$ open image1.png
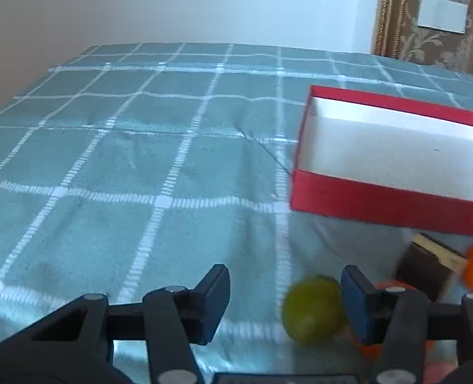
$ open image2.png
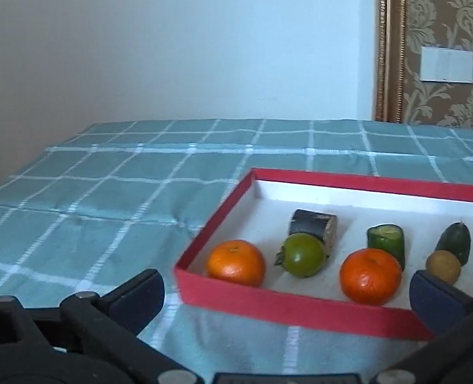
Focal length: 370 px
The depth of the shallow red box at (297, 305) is 0.23 m.
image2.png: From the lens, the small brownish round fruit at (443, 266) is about 0.24 m away.
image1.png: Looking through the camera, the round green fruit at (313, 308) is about 0.16 m away.
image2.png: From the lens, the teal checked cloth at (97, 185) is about 0.47 m away.
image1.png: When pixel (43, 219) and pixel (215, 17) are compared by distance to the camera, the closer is pixel (43, 219).
